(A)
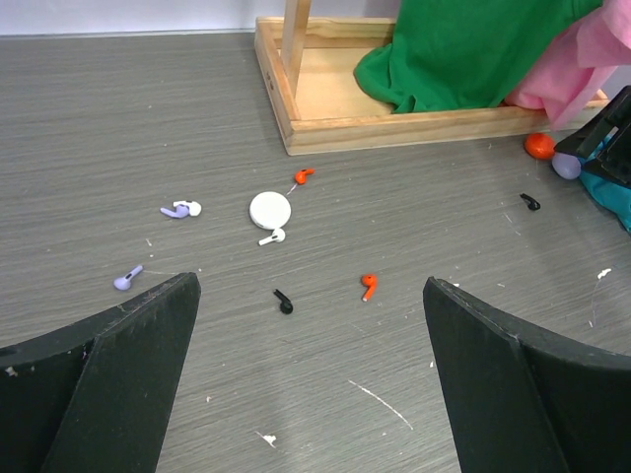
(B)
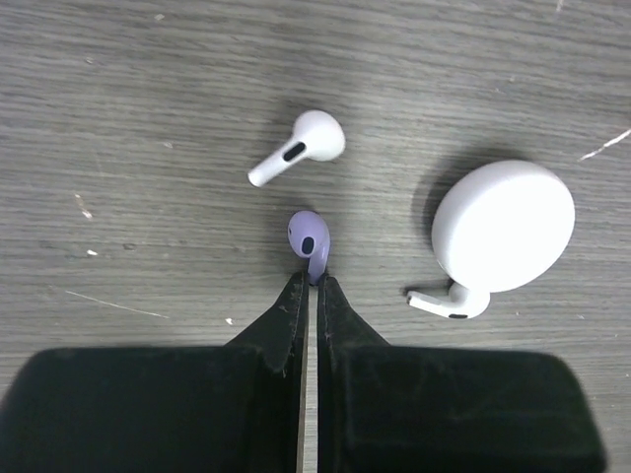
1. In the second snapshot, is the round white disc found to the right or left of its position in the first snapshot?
right
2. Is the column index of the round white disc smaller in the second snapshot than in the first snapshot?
no
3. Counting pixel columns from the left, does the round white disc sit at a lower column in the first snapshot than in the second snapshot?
yes
